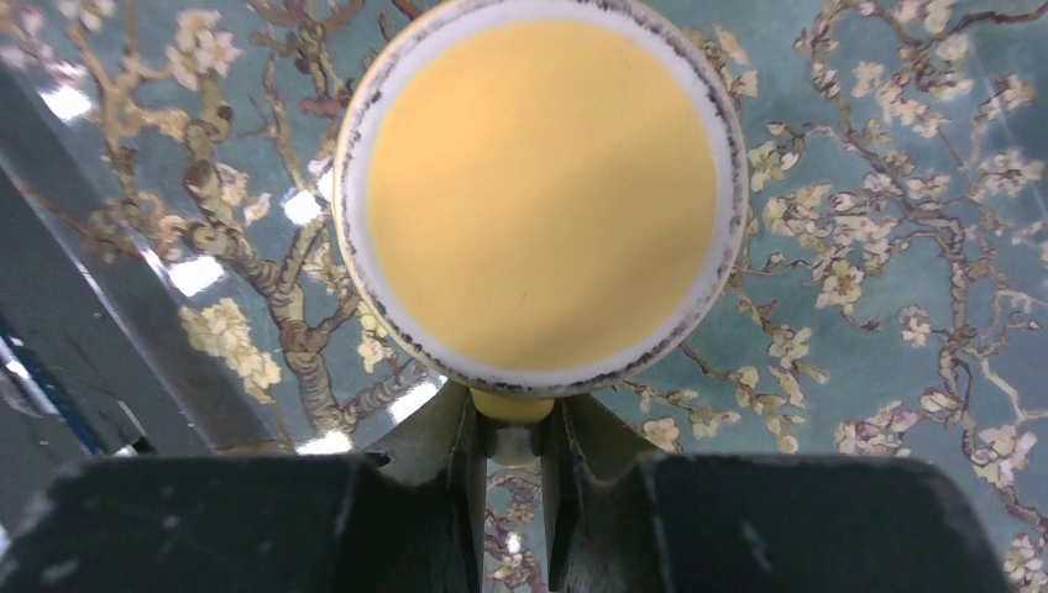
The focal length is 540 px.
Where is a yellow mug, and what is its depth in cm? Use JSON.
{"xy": [545, 197], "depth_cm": 7.1}
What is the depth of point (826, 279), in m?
0.188
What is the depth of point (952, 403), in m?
0.196
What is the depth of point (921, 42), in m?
0.174
